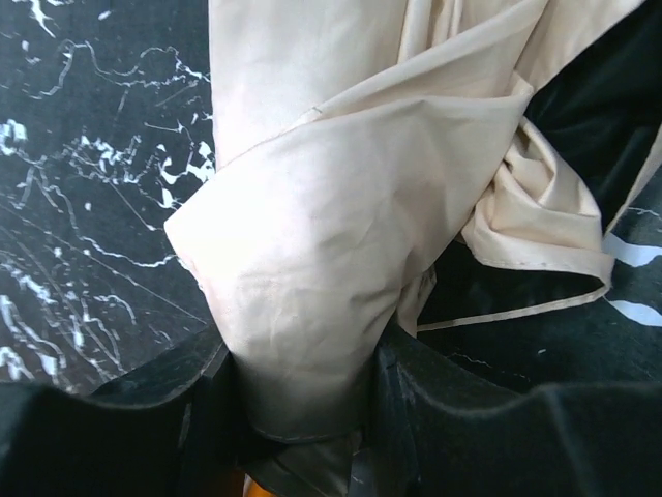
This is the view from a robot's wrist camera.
Query: How far off is pixel (x=380, y=193) from whoever took this picture? I need it in cm.
Result: 8.9 centimetres
Query: Now find how far pixel (x=66, y=329) is from pixel (x=538, y=117). I need it in cm.
Result: 28.6 centimetres
Query: When you look at this photo, can you tell me which of the two, pixel (x=657, y=200) or pixel (x=217, y=414), is positioned farther away from the camera that took it?
Result: pixel (x=657, y=200)
Query: Tell me the distance from the camera to pixel (x=538, y=117). I need it in cm.
Result: 10.7 centimetres
Query: Am I right that pixel (x=222, y=64) is closer to the camera than pixel (x=66, y=329), or not? (Y/N)
Result: Y
Query: Estimate the camera's range to pixel (x=320, y=369). I need it in cm.
Result: 9.4 centimetres
